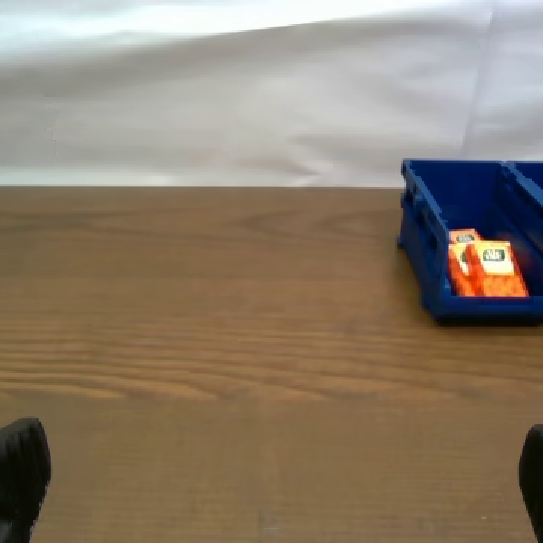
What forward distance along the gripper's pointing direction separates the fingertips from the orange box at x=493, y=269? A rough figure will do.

28 cm

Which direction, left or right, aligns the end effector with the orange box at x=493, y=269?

Right

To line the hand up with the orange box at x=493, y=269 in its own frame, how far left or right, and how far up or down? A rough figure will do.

15 cm to the right, then 9 cm down

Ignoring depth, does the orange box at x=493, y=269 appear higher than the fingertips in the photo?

Yes

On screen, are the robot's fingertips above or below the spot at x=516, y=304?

Below

